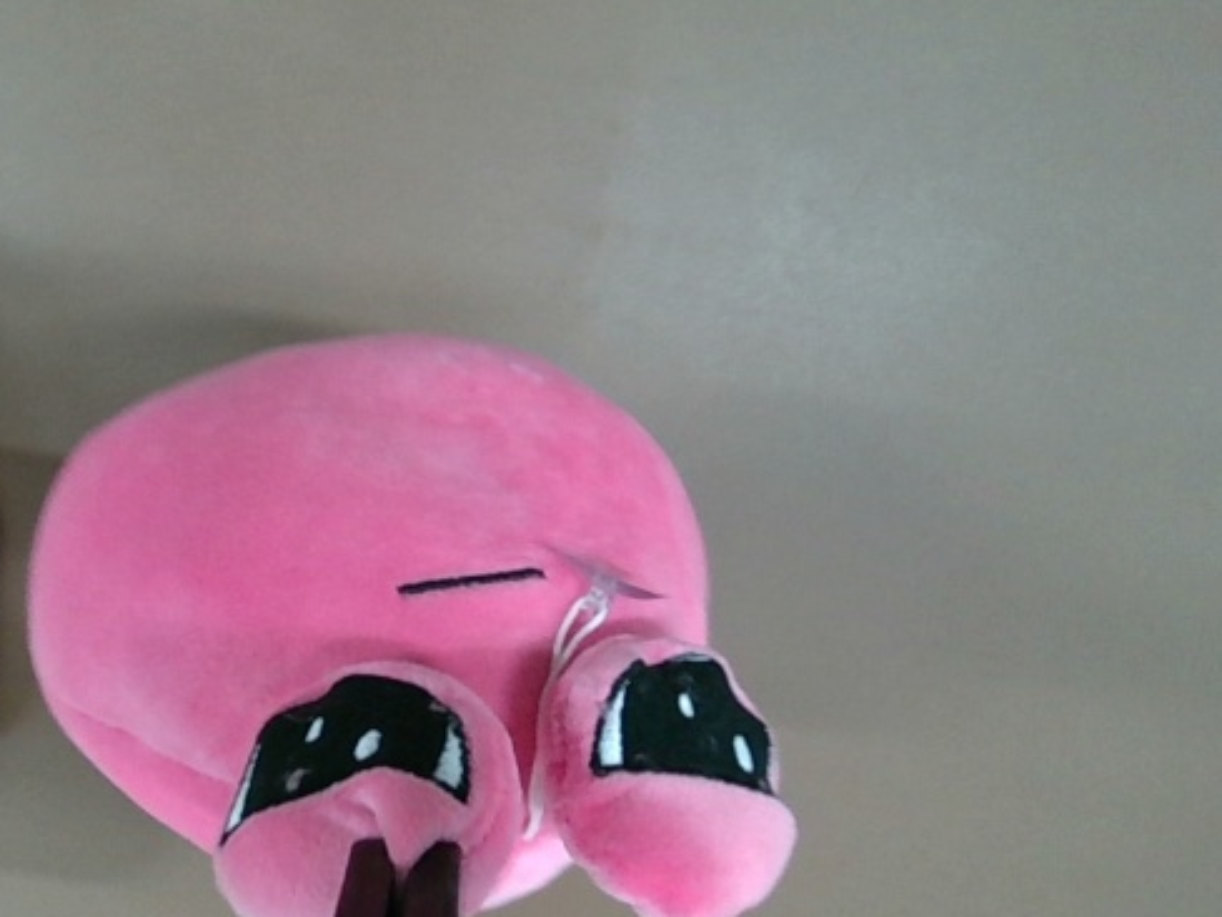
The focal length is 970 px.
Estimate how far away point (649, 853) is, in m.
0.17
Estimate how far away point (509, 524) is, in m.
0.22
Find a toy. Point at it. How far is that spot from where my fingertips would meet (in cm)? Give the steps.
Where the fingertips would meet: at (405, 893), depth ≈ 16.4 cm
Toy: at (366, 585), depth ≈ 21.7 cm
Forward = object depth - fingertip depth = 21.7 - 16.4 = 5.3 cm
Right of the fingertips ≈ -1.2 cm
Down from the fingertips ≈ -5.0 cm
Straight-line distance = √(forward² + right² + down²) = √(5.3² + (-1.2)² + (-5.0)²) = 7.4 cm
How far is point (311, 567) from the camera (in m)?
0.22
